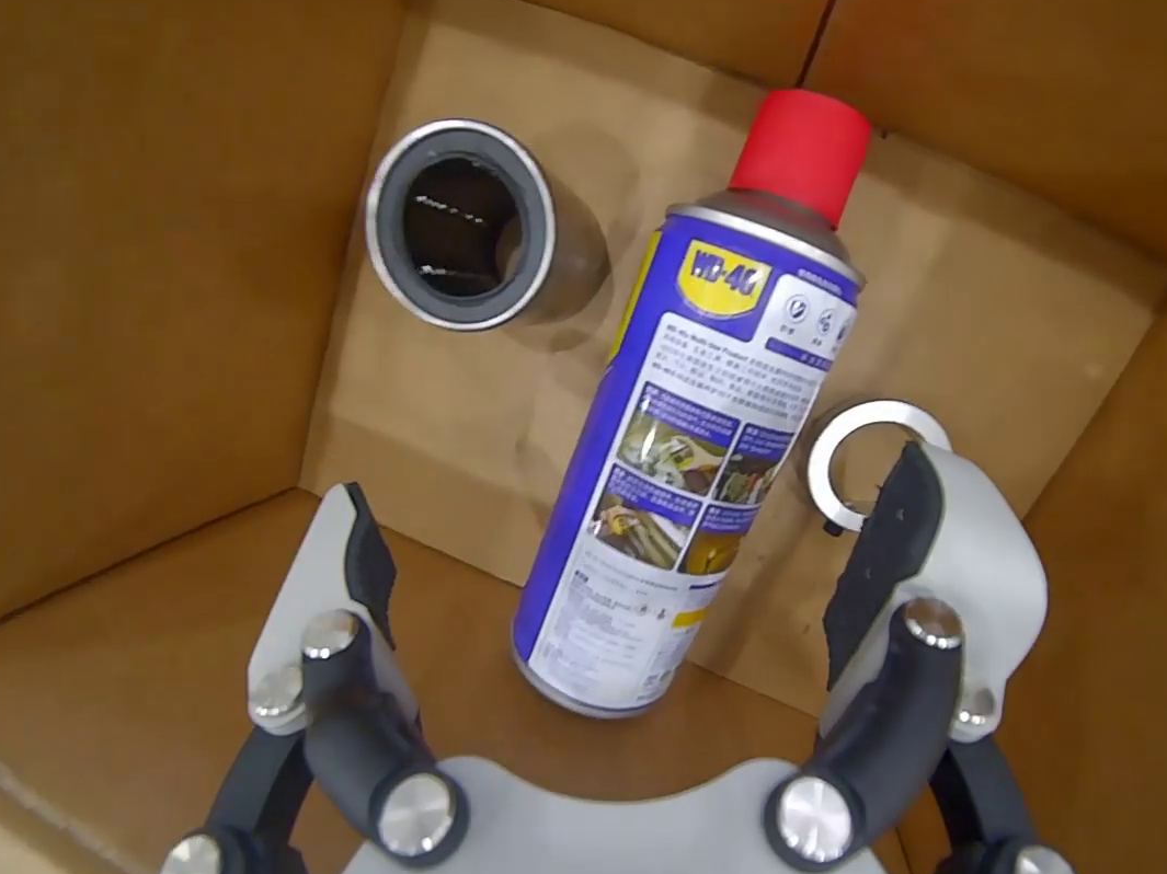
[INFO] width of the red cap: 1.2 inches
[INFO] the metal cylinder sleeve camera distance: 6.1 inches
